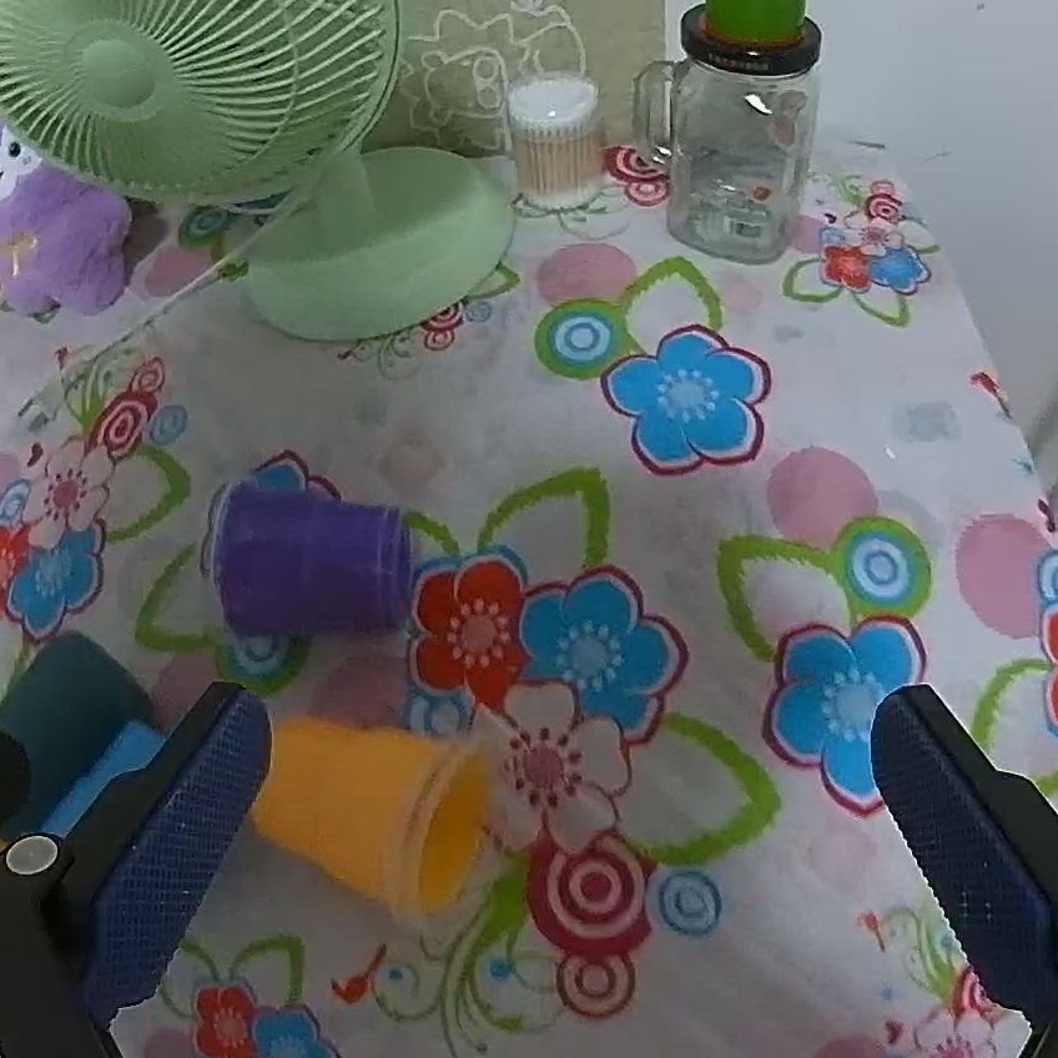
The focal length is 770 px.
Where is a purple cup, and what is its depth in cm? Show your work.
Position in the image: (295, 562)
Edge pixels: (305, 633), (310, 490)
Size in the image = √((310 - 305)² + (633 - 490)²) = 143 px
Actual size ≈ 5.8 cm
Distance = focal length × actual size / size in the image = 770 × 5.8 / 143 = 31.2 cm
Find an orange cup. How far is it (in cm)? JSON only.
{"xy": [384, 810], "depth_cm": 22.4}
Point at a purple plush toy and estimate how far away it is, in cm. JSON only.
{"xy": [51, 230], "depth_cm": 41.4}
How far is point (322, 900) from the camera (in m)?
0.268
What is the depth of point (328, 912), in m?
0.265
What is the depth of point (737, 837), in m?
0.271
